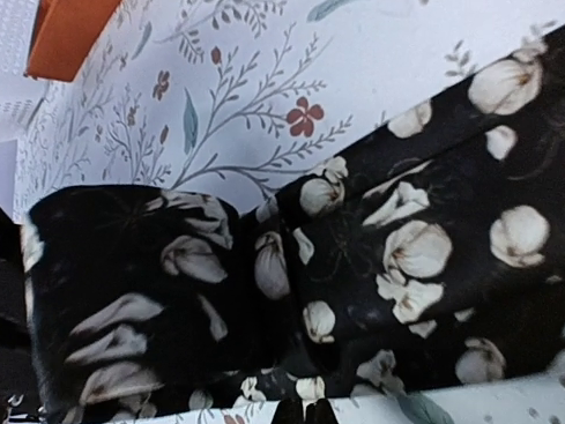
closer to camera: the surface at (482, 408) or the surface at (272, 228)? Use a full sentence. Of the surface at (482, 408) and the surface at (272, 228), the shallower in depth is the surface at (482, 408).
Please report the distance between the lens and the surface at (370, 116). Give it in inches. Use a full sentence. Looking through the camera, the surface at (370, 116) is about 4.2 inches away.
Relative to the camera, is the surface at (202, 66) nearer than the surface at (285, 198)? no
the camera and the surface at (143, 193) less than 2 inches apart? no
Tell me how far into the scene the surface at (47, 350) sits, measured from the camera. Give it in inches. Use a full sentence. From where the picture was taken, the surface at (47, 350) is about 2.9 inches away.
